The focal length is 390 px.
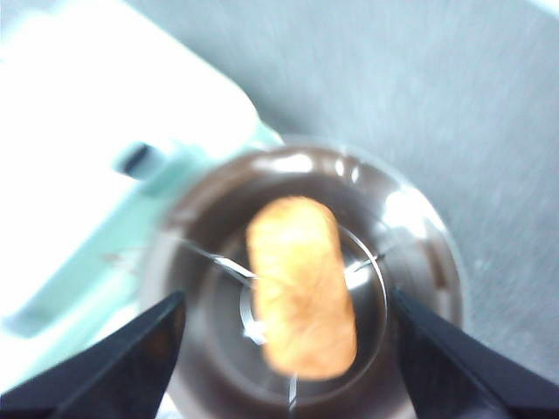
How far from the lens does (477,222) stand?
337 millimetres

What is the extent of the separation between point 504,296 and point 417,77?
8.25 inches

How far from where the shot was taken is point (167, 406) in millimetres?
179

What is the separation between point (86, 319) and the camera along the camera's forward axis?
24.0cm

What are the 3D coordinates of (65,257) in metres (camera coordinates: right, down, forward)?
(-0.123, 0.028, 0.220)

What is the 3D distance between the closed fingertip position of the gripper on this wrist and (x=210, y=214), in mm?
81

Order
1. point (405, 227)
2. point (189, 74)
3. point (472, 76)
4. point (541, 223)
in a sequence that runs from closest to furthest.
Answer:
point (405, 227) < point (189, 74) < point (541, 223) < point (472, 76)

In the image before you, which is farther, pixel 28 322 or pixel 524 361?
pixel 524 361

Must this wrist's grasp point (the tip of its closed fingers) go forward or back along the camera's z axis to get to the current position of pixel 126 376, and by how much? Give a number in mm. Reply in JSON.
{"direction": "back", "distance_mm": 39}

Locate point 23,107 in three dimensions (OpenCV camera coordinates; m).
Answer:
(-0.173, -0.066, 0.259)

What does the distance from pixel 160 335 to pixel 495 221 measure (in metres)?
0.318

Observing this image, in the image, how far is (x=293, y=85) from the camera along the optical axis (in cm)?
37.0

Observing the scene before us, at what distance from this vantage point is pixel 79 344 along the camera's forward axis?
250 millimetres

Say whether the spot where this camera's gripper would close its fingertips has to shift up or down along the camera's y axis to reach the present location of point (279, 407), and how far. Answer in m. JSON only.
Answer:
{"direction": "down", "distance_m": 0.072}

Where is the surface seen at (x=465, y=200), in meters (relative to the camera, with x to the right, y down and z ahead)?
(0.154, -0.007, 0.342)

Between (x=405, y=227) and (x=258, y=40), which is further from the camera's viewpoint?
(x=258, y=40)

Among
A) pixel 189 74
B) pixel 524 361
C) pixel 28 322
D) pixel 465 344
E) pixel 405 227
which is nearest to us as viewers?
pixel 465 344

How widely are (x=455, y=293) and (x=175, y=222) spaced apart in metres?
0.134

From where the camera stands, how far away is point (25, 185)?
245mm

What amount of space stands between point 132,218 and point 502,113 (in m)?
0.331

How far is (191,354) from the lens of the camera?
0.644 ft

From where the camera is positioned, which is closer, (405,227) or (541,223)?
(405,227)

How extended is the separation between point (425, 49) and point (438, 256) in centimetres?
27.0

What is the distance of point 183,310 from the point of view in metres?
0.119

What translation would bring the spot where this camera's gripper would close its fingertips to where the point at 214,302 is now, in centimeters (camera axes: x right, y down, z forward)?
(-4.1, 2.2, 9.3)

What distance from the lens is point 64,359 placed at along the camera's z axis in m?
0.245

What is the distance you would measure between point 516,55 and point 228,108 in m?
0.299
